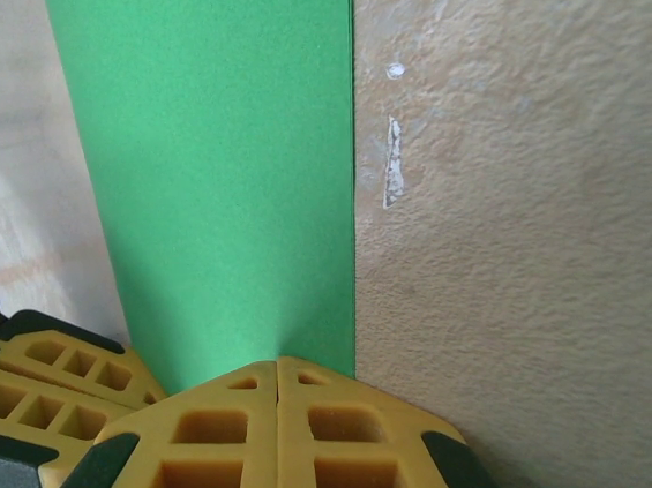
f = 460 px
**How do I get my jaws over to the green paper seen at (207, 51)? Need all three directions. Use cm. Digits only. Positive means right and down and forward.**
[-1.4, -6.2, 1.7]

